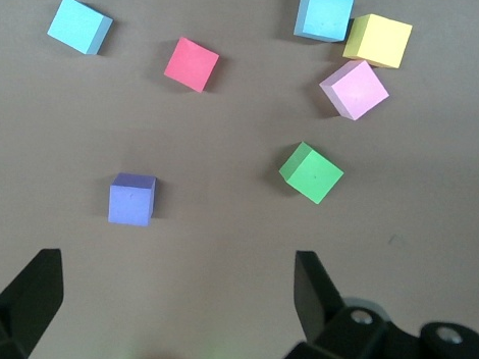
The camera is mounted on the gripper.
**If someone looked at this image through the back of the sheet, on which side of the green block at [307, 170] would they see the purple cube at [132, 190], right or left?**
Right.

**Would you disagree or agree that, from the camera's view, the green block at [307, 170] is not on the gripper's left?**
Agree.

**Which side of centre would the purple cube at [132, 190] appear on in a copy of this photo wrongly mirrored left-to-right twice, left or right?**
Left.

